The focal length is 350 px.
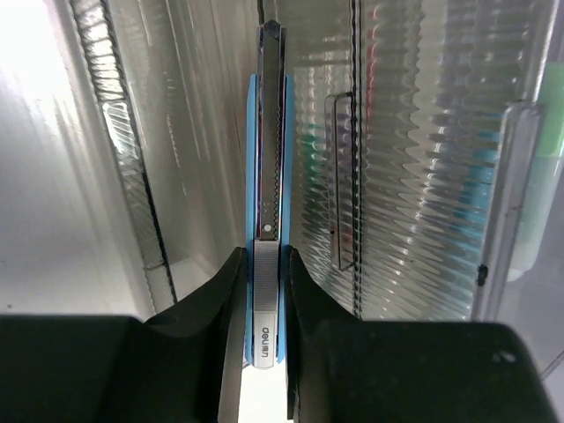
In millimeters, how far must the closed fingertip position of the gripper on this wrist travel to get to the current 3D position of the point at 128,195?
88

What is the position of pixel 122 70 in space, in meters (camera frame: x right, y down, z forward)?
(-0.076, -0.070, 0.164)

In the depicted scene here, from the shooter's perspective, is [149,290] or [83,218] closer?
[83,218]

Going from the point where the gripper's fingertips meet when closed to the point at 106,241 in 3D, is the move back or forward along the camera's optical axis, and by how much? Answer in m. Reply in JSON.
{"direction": "forward", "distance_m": 0.034}

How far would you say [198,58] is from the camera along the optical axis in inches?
7.20

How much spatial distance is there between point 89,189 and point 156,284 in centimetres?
7.0

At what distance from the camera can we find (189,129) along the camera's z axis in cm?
19.2

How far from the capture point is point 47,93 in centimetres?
14.9

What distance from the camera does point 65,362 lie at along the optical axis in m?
0.032

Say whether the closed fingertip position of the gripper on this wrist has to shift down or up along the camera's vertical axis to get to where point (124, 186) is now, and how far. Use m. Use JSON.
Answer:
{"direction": "up", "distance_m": 0.033}

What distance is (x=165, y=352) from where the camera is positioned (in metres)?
0.046

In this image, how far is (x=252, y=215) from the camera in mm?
138

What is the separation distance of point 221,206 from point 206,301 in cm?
13.8

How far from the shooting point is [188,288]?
0.224 metres

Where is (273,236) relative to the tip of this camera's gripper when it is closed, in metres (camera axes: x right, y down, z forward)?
(0.003, -0.009, -0.010)

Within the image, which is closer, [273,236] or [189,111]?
[273,236]

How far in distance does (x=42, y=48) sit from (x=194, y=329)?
0.485 ft

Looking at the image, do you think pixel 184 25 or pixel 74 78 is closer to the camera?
pixel 74 78

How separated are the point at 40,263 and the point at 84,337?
168mm

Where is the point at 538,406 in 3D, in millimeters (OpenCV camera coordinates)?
(22, 17, 30)

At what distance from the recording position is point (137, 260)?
19.7cm

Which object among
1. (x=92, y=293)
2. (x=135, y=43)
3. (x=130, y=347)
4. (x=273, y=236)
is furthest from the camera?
(x=92, y=293)

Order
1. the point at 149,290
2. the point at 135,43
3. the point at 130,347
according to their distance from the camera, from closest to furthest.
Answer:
1. the point at 130,347
2. the point at 135,43
3. the point at 149,290

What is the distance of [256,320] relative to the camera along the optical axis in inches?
5.78

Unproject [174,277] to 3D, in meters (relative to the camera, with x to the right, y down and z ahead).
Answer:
(-0.067, 0.038, 0.216)

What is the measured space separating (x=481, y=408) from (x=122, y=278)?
7.83 inches

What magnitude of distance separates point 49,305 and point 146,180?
0.081m
